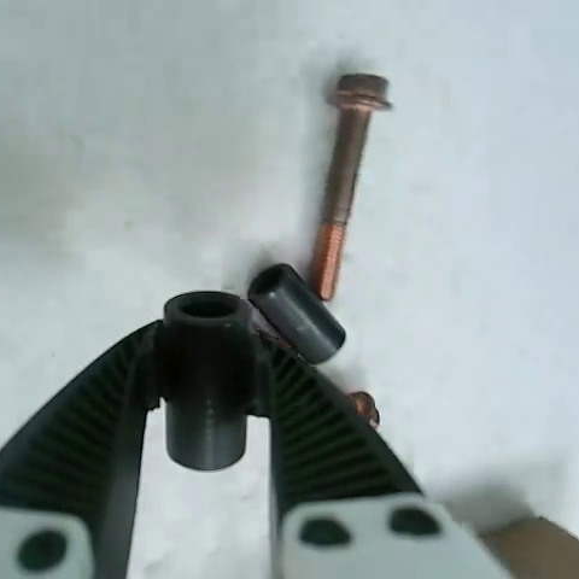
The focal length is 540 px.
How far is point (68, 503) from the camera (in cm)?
8.2
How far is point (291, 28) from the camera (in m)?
0.177
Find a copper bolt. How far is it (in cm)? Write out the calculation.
Location: (361, 93)
Edges: (336, 289), (366, 75)
Size in the image = √((366 − 336)² + (289 − 75)²) = 216 px
Real size ≈ 6.9 cm
Depth = focal length × real size / size in the image = 540 × 6.9 / 216 = 17.2 cm
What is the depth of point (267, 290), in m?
0.173
